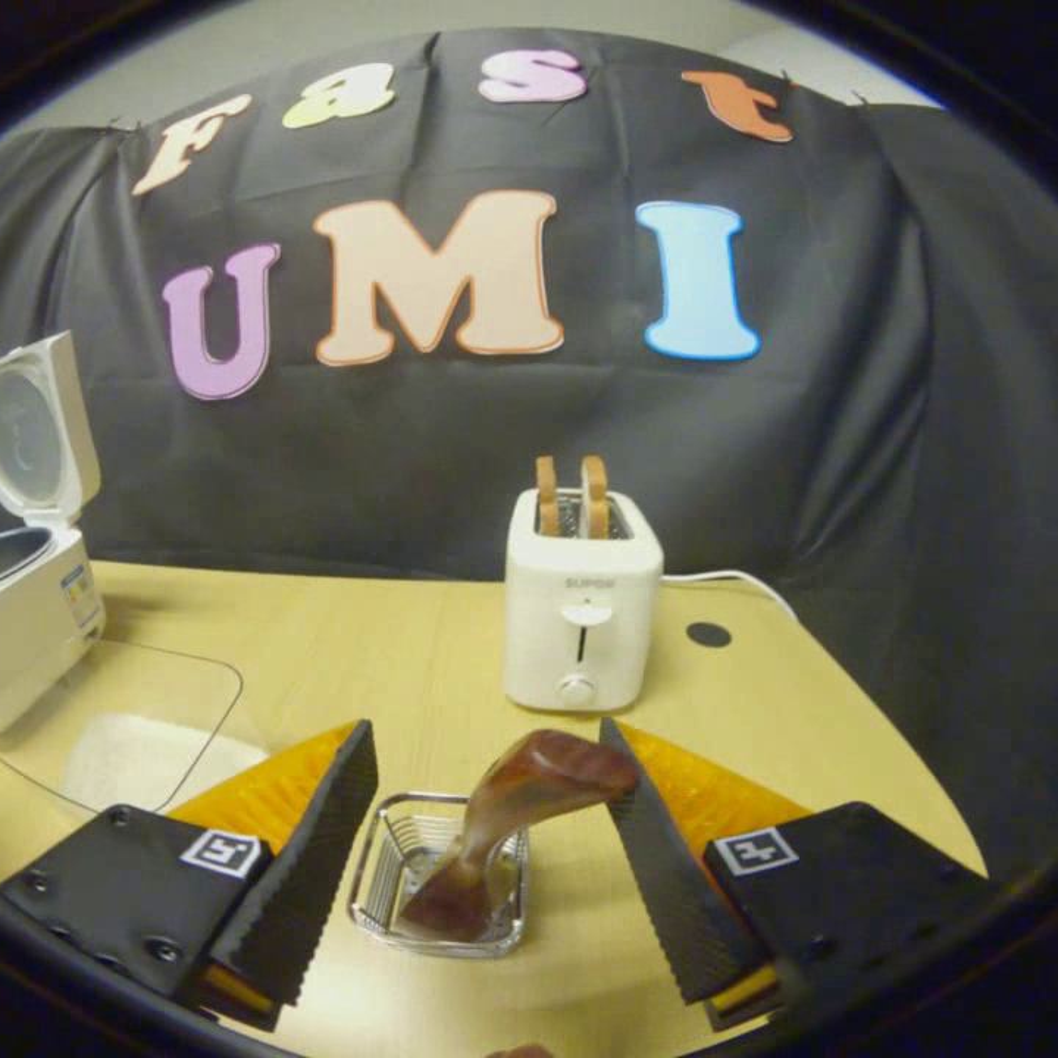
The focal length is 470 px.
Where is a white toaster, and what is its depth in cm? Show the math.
Location: (579, 595)
Opposite edges: (506, 597), (654, 603)
Size in the image = √((654 − 506)² + (603 − 597)²) = 148 px
Actual size ≈ 11.0 cm
Distance = focal length × actual size / size in the image = 470 × 11.0 / 148 = 34.9 cm
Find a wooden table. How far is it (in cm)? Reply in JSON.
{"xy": [376, 647], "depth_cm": 47.5}
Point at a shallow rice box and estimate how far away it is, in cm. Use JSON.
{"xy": [141, 756], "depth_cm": 27.0}
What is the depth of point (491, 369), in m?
0.599
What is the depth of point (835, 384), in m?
0.513
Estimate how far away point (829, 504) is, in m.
0.569
